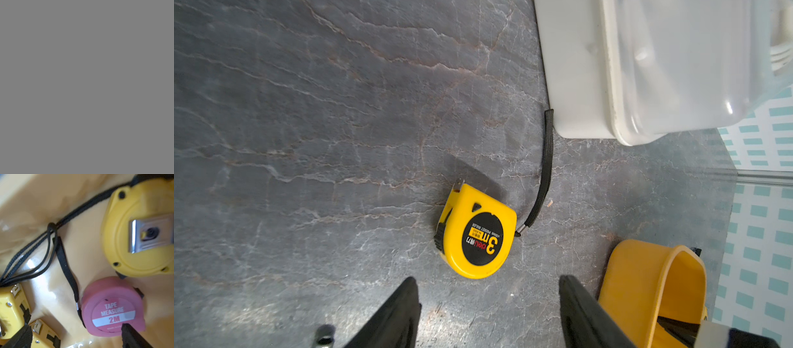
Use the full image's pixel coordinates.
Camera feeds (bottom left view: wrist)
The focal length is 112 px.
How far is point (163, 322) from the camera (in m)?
0.122
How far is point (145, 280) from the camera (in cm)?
11.4
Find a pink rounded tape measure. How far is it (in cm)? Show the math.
Location: (113, 308)
Edges: (81, 309), (143, 303)
Apparent size = sqrt((143 - 81)^2 + (309 - 303)^2) = 62 px
True size: about 5.7 cm
Distance = focal length * true size / apparent size = 112 * 5.7 / 62 = 10.3 cm
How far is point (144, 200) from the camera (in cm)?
6.6
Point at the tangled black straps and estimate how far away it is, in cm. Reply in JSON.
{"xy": [29, 254], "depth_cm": 10.4}
